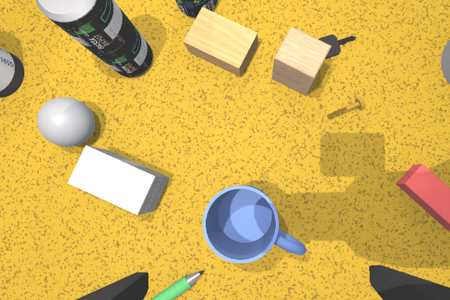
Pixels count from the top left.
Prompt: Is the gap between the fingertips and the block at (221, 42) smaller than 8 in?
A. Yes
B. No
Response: B. No

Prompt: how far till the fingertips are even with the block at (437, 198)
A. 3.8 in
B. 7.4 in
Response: B. 7.4 in

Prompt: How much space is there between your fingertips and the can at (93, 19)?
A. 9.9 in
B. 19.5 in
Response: A. 9.9 in

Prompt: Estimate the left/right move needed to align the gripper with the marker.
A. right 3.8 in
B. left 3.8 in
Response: B. left 3.8 in

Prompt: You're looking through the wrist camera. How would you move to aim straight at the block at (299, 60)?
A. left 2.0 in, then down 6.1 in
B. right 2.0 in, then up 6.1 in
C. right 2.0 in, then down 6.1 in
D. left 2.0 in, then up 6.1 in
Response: B. right 2.0 in, then up 6.1 in

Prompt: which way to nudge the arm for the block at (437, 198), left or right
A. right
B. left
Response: A. right

